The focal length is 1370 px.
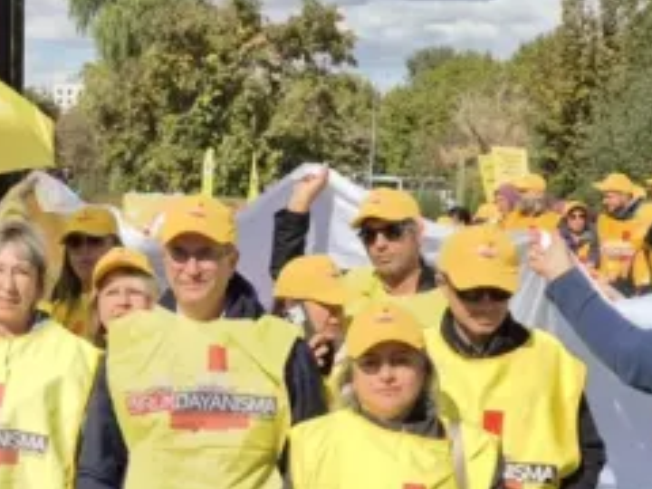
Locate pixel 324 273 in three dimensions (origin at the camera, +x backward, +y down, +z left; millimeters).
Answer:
(-4791, 100, 11)

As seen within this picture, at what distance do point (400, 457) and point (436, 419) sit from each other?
16 cm

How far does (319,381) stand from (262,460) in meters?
0.32

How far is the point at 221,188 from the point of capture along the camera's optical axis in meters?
27.3

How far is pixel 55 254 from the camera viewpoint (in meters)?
5.78

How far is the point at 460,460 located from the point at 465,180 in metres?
41.5

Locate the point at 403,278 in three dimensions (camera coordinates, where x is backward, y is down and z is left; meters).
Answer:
(-4.95, 0.12, -0.27)

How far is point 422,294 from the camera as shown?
4762 millimetres

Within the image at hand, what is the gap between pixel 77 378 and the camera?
410 cm

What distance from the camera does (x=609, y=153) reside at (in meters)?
27.4

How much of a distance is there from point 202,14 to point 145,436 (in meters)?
24.5

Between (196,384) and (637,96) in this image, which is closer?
(196,384)

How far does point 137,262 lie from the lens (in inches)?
174

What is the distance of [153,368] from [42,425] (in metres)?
0.41

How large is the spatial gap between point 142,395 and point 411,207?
1.41 metres

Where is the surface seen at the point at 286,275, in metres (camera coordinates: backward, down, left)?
(-4.82, 0.11, 0.14)

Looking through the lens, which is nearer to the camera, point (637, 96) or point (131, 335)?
point (131, 335)

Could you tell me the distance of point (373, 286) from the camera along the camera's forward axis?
5.08 metres

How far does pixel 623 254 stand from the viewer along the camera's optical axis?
1151cm

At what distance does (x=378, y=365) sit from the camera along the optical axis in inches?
132
